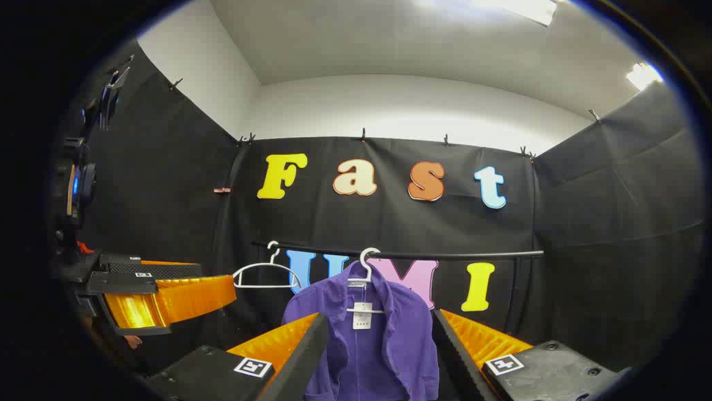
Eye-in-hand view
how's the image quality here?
it's brightly lit from the ceiling, with strong fisheye distortion and dark corners.

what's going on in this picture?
a robot gripper with orange fingers is in front of a purple garment on a white hanger, with a rail and colorful letters against a black curtain behind it.

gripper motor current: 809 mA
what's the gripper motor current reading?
809 mA

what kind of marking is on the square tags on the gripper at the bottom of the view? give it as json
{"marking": "black and white fiducial-style pattern"}

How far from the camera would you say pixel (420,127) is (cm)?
162.8

